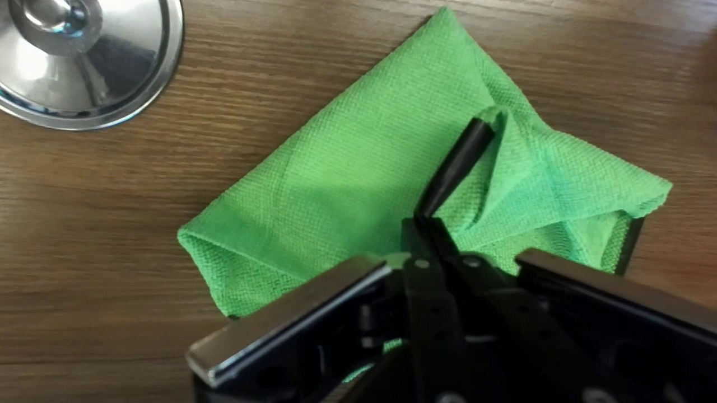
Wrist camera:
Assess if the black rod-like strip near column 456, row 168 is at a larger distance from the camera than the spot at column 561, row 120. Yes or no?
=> no
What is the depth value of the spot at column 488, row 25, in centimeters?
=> I'd estimate 21.7 centimeters.
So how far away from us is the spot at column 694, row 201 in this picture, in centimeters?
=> I'd estimate 26.8 centimeters.
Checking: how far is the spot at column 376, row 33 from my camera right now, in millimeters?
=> Looks like 209 millimeters.
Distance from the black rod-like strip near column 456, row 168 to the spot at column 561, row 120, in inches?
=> Straight line: 4.0 inches.
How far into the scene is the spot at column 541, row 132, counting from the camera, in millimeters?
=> The depth is 202 millimeters.
